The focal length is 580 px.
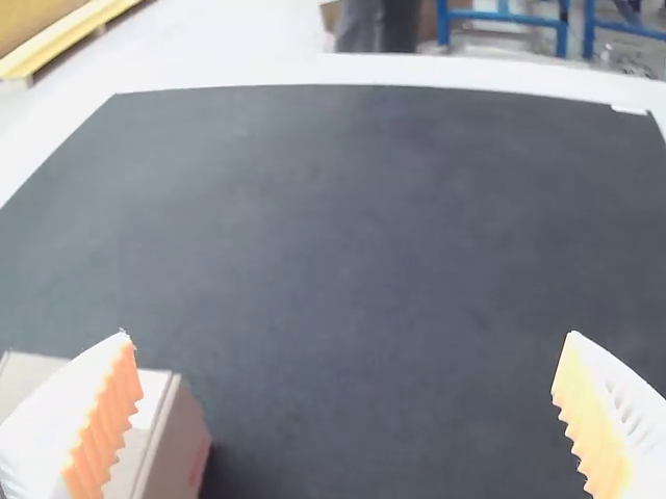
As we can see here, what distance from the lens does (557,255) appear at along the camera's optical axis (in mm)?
566

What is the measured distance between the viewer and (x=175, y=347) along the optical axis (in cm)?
51.9

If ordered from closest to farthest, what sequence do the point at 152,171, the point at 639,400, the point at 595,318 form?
the point at 639,400, the point at 595,318, the point at 152,171

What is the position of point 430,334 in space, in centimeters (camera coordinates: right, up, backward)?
(8.0, -6.5, -50.5)

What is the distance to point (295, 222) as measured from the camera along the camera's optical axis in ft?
2.122

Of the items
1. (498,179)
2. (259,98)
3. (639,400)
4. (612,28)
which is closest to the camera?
(639,400)

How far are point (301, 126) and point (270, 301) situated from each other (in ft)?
1.185

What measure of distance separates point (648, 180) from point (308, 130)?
19.31 inches

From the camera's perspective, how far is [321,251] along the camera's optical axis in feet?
1.988

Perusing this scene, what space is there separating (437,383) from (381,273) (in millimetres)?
145

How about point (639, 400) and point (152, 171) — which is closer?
point (639, 400)

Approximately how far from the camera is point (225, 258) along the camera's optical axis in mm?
612

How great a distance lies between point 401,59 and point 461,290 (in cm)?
61.3

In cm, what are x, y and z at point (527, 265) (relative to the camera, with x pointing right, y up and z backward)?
(19.0, -0.4, -56.0)

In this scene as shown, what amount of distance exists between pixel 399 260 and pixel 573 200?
23.7 cm

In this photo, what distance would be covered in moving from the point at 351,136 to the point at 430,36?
2795 millimetres

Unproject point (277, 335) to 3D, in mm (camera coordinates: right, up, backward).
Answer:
(-58, -67, -521)

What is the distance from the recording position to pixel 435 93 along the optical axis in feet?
2.872

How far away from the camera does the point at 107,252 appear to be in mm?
642

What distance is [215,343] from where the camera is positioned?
519 millimetres

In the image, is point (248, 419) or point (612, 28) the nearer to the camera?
point (248, 419)

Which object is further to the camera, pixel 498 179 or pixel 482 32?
pixel 482 32

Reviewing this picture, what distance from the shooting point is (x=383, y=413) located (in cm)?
44.7
